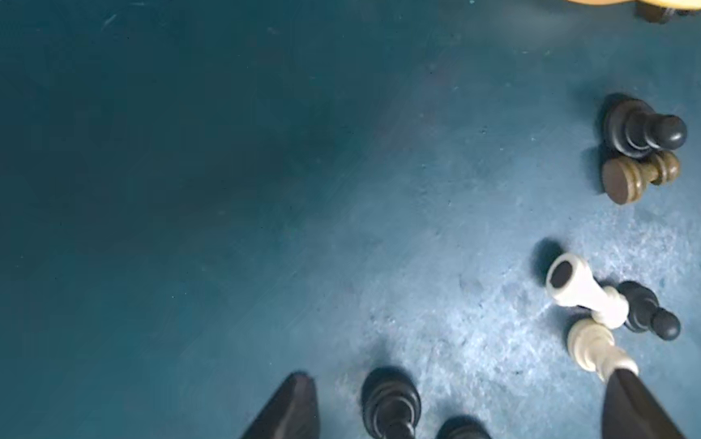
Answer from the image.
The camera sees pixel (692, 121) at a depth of 18.5 cm.
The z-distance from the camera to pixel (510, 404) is 20.0 cm.
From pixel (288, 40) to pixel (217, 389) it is 10.5 cm.
